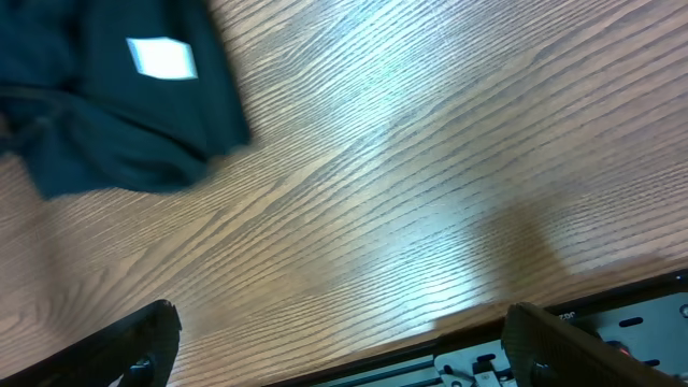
Of point <84, 310> and point <633, 313>, the one farther from the camera is point <84, 310>.
Of point <338, 357> and point <372, 128>, the one farther from the camera is point <338, 357>.
Of point <145, 172> and point <658, 90>, the one farther from the camera is point <145, 172>.
The segment joining point <372, 128> and point <84, 310> has a length of 43 centimetres.
Point <162, 112> lies at roughly 32 centimetres from the camera.
A straight line from point <658, 90> to point <145, 172> would be 42 centimetres long.
Point <162, 112> lies at a distance from point <338, 357> of about 30 centimetres.
